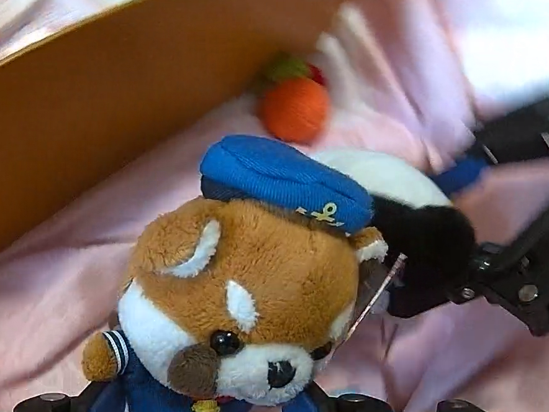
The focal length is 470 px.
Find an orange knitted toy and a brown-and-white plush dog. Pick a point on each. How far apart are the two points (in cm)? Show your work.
Orange knitted toy: pixel (294, 109), depth ≈ 24.3 cm
Brown-and-white plush dog: pixel (238, 294), depth ≈ 10.3 cm
Gap in the image plane ≈ 10.2 cm
Depth gap = 24.3 − 10.3 = 14.0 cm
Distance = √(gap in the image plane² + depth gap²) = √(10.2² + 14.0²) = 17.3 cm
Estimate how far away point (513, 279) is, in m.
0.135
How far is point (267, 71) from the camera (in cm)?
24.4
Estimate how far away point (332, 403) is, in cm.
10.9
